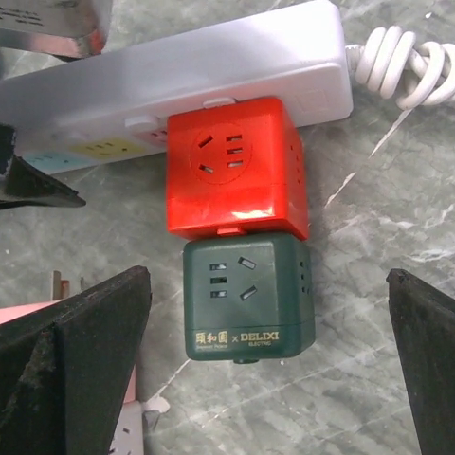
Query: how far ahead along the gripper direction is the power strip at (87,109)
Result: 3.3 inches
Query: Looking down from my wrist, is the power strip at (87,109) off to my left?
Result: yep
